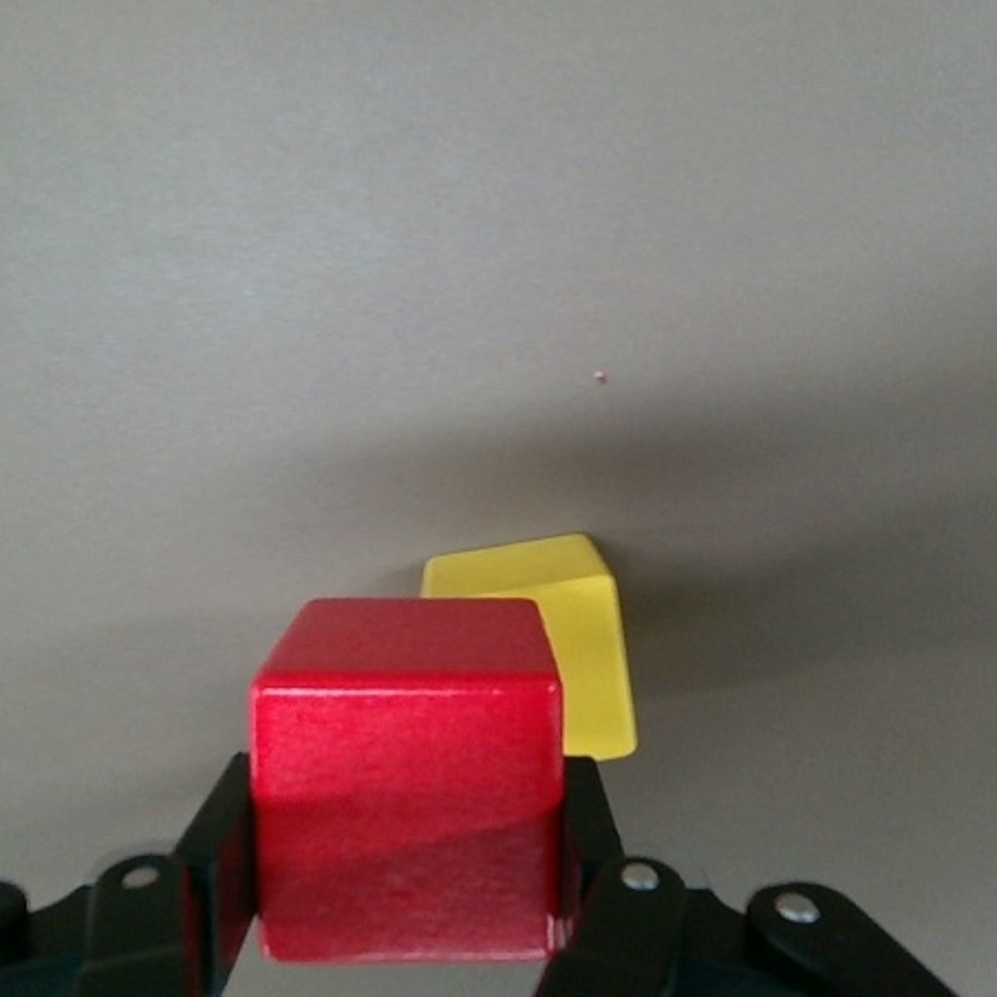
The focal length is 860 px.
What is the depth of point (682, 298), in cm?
24.8
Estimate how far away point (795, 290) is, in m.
0.248
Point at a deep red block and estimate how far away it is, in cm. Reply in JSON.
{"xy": [404, 801], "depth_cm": 14.4}
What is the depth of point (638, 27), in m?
0.236
